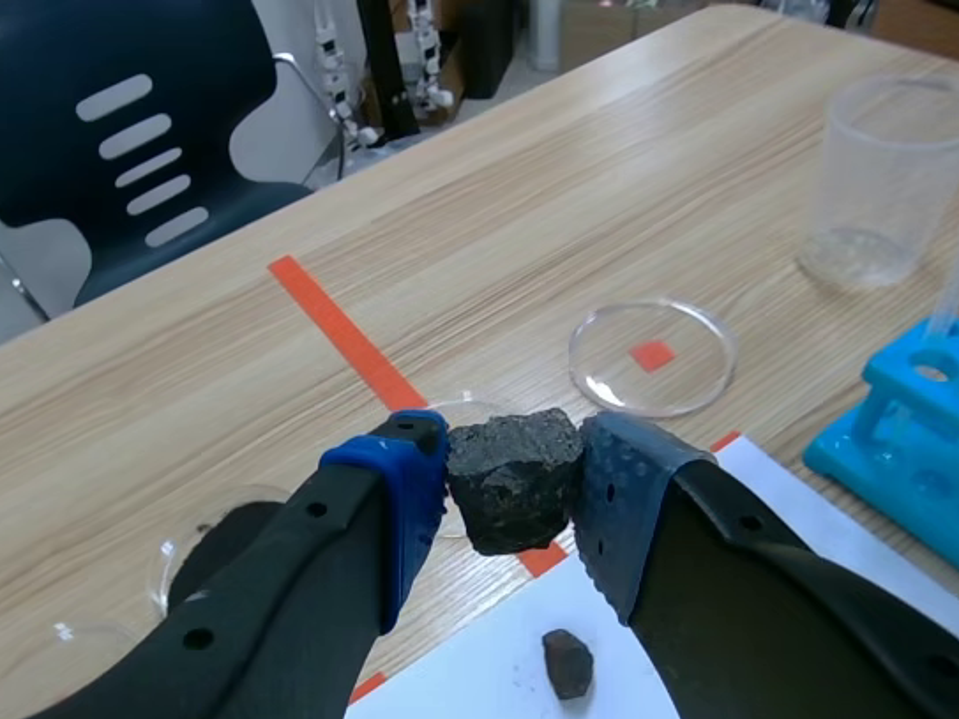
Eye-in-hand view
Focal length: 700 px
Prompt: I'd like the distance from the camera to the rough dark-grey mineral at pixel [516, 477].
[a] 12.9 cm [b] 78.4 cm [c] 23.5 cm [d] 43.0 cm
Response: [a]

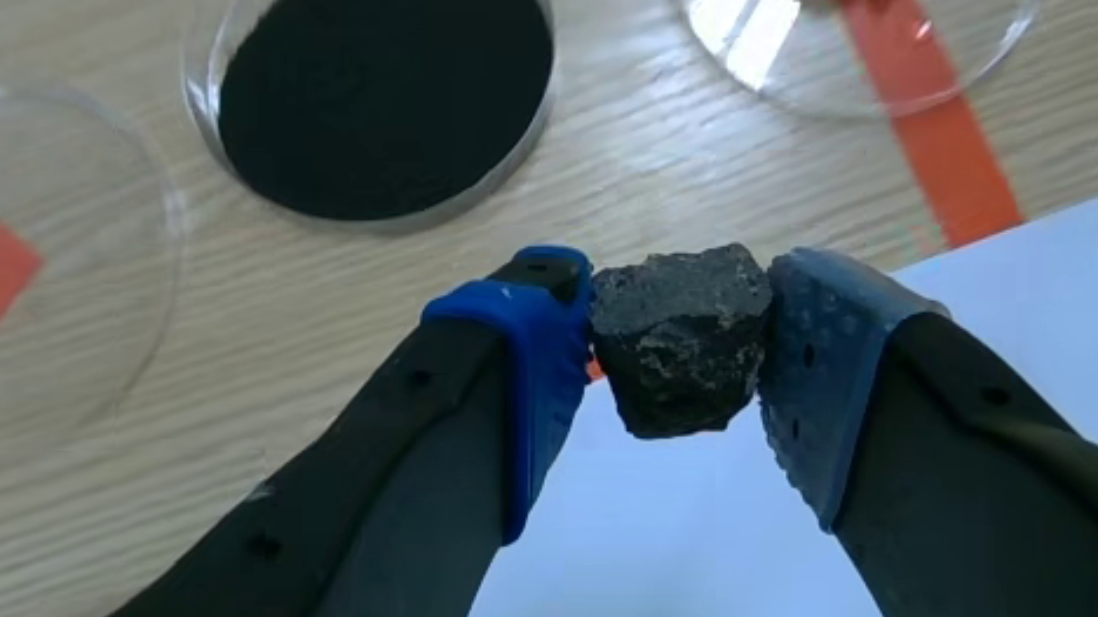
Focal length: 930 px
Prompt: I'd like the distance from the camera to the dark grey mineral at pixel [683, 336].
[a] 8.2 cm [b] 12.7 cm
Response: [b]

